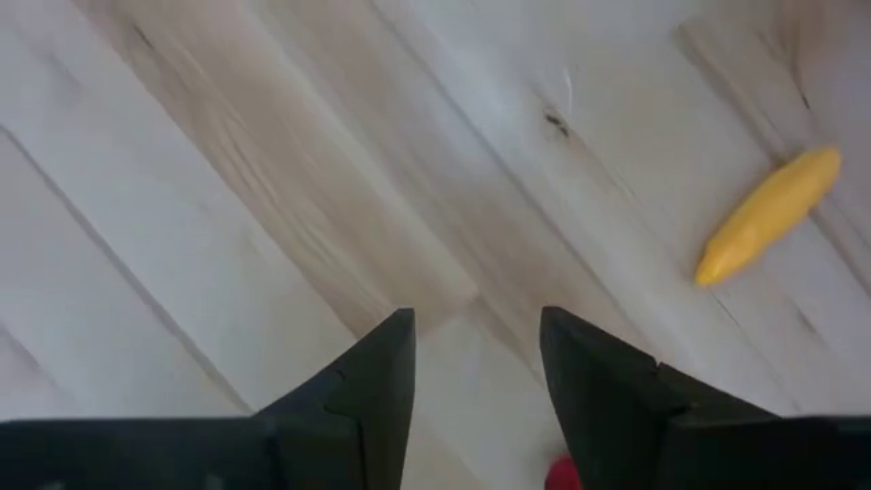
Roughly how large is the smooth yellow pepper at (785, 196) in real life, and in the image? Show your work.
True span ≈ 6.5 cm
Opposite edges: (699, 283), (834, 149)
Apparent span = √((834 - 699)² + (283 - 149)²) = 190 px
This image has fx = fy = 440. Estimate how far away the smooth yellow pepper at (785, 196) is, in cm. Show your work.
Depth = focal length · true span / apparent span = 440 · 6.5 / 190 = 15.1 cm
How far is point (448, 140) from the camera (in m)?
0.153
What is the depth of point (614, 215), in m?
0.157
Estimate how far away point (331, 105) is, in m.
0.151
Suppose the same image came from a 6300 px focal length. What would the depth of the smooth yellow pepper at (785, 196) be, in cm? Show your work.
Depth = focal length · true span / apparent span = 6300 · 6.5 / 190 = 215.5 cm
